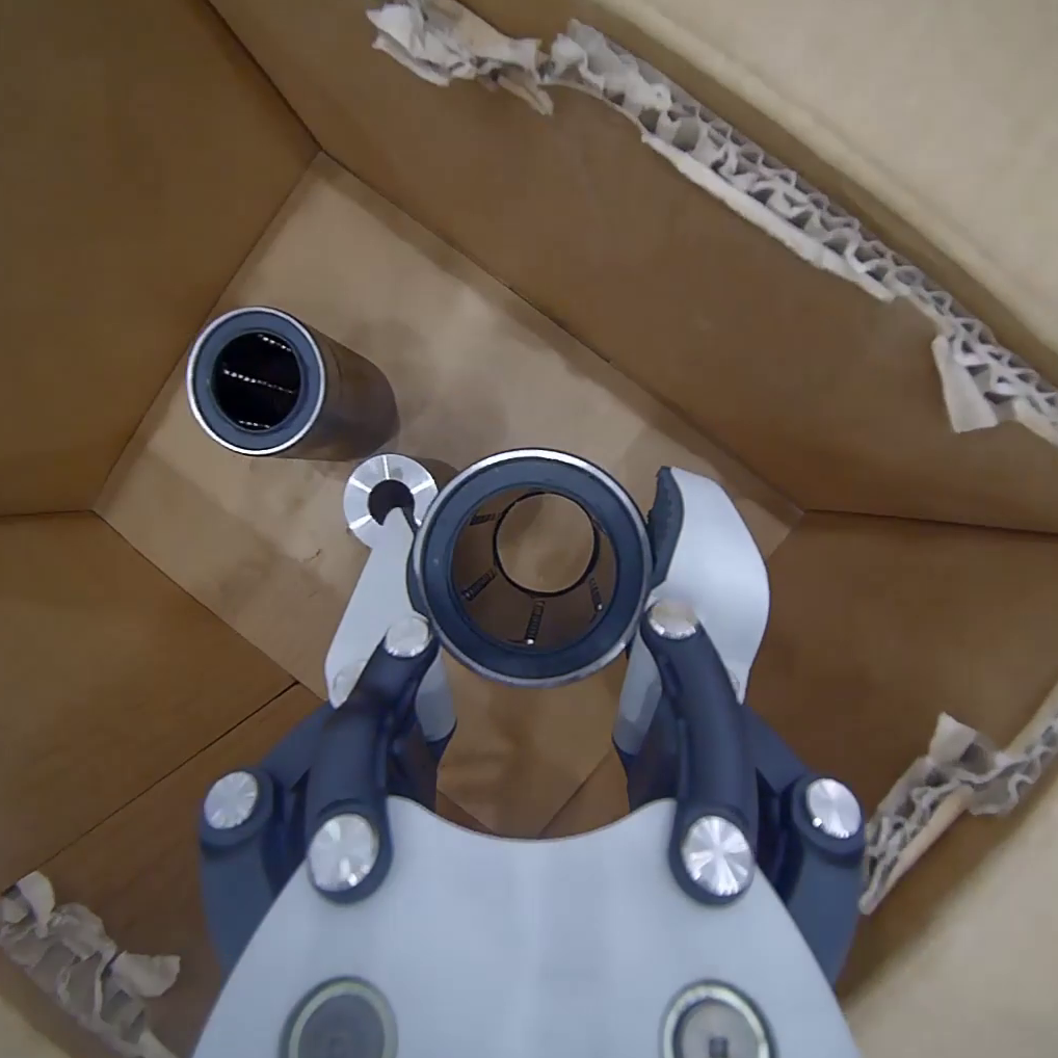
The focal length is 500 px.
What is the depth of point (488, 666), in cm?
10.0
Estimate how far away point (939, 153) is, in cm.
6.8
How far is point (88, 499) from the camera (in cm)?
24.1
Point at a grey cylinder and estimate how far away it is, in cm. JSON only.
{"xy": [271, 385], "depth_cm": 19.1}
